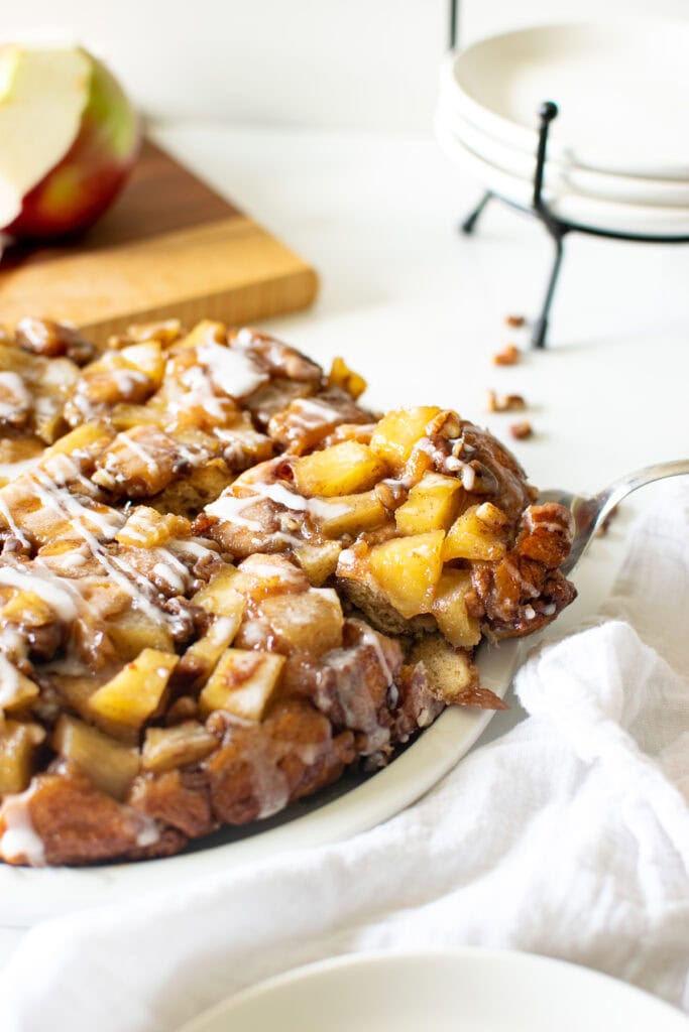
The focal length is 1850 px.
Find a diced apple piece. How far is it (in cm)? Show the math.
Position in the image: (338, 471)
Endpoints: (295, 478), (383, 463)
Span in pixels = sqrt((383 - 295)^2 + (478 - 463)^2) = 89 px
Physical span: about 2.3 cm
Distance = focal length * physical span / span in pixels = 1850 * 2.3 / 89 = 47.8 cm
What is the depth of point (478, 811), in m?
0.422
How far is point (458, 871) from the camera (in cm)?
41.5
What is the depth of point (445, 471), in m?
0.465
